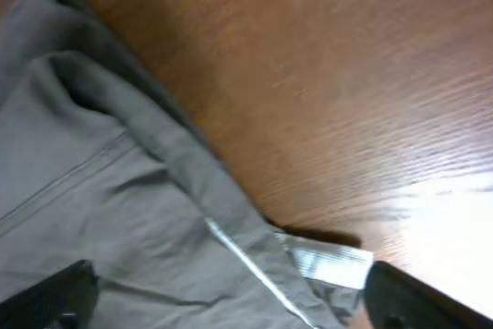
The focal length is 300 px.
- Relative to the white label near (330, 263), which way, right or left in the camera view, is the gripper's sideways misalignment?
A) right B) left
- B
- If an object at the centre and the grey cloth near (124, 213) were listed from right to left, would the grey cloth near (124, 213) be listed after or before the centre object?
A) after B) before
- A
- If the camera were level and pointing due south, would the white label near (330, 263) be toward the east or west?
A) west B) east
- A
